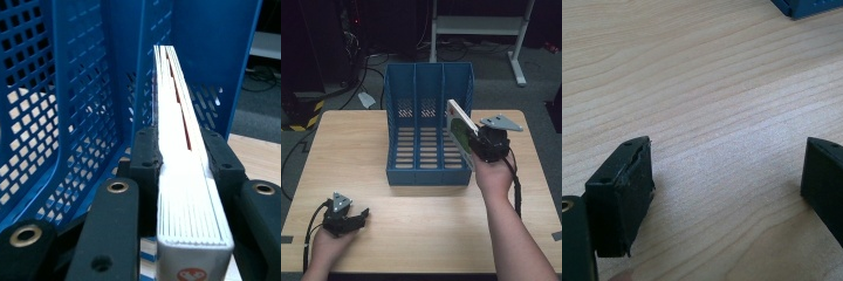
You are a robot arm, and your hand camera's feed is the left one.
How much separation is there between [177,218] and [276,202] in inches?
1.07

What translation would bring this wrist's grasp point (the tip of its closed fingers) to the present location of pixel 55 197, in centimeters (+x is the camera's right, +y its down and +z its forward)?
(-11.0, 5.7, 17.8)

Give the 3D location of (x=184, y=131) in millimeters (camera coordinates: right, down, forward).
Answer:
(19, -4, 106)

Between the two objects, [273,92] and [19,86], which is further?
[273,92]

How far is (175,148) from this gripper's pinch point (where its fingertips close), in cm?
1.9

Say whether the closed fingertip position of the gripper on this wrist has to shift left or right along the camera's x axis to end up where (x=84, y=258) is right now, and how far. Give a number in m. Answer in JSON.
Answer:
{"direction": "left", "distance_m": 0.026}

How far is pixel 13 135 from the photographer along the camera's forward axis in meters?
0.322

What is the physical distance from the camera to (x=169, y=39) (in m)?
0.273

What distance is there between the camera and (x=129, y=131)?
418mm

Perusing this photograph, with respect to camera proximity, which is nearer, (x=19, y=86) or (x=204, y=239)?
(x=204, y=239)

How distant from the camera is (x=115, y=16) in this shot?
0.297 metres

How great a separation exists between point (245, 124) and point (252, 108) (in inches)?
7.18

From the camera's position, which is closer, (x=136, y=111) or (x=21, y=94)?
(x=136, y=111)

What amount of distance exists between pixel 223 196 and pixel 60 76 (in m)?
0.214

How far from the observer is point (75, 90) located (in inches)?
10.95

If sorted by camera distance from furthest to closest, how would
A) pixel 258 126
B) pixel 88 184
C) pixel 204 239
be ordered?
pixel 258 126 > pixel 88 184 > pixel 204 239

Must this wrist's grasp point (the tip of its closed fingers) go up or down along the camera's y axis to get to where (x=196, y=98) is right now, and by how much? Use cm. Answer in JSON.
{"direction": "up", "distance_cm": 6.0}

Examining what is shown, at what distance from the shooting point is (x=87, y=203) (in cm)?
35.0

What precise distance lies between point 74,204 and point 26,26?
0.733ft

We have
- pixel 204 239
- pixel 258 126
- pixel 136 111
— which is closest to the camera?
pixel 204 239

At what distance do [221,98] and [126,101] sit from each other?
0.450 ft

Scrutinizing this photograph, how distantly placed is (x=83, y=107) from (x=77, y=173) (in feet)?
0.278

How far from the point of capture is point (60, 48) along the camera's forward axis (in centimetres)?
24.2

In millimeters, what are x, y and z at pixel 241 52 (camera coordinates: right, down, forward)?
(108, -95, 265)

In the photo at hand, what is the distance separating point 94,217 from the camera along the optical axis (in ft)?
0.206

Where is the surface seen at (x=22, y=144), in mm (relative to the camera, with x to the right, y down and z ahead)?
(-151, 5, 337)

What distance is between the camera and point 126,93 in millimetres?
367
